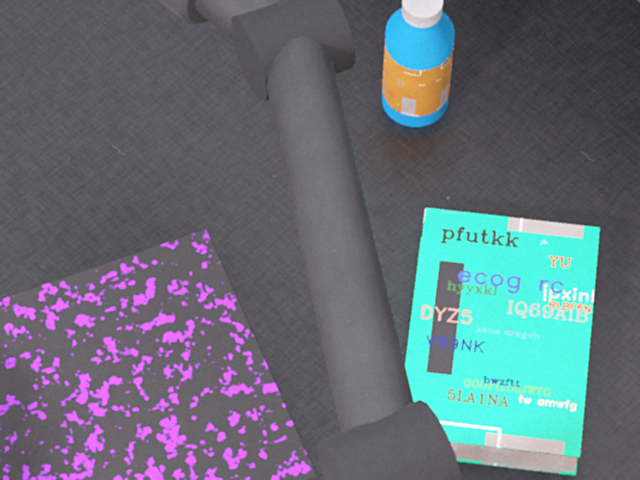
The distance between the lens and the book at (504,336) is 2.0 m.
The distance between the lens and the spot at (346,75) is 2.1 m.
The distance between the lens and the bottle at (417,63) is 2.0 m.
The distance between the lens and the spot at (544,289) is 2.0 m.
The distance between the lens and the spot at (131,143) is 2.1 m.
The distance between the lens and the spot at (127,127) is 2.1 m.
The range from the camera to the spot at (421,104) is 2.1 m.
